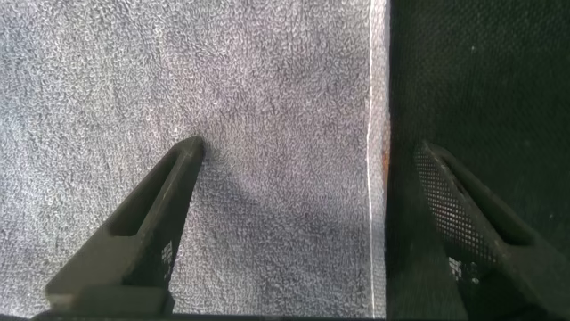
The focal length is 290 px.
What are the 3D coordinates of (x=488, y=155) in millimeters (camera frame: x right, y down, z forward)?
(87, -3, 122)

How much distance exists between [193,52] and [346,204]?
93 mm

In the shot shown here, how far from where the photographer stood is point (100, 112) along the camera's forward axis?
0.422 ft

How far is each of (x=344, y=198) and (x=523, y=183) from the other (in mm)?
76

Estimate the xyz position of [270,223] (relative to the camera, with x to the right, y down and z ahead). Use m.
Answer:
(-0.006, 0.028, 0.136)

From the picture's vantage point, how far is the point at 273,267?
0.461 feet

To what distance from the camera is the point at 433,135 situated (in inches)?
4.80

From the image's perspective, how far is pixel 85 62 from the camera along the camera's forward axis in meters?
0.125

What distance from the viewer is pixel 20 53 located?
12.2cm

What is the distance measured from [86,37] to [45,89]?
3.1cm

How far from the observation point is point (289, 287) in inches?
5.57

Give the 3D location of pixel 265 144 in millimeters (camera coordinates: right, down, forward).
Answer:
(-8, -8, 128)

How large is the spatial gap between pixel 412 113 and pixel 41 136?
0.164 meters

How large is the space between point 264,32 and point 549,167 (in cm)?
13.1

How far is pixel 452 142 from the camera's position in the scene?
12.2 cm

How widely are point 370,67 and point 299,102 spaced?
0.032 m

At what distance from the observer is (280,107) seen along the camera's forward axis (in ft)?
0.406

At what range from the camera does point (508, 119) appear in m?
0.118
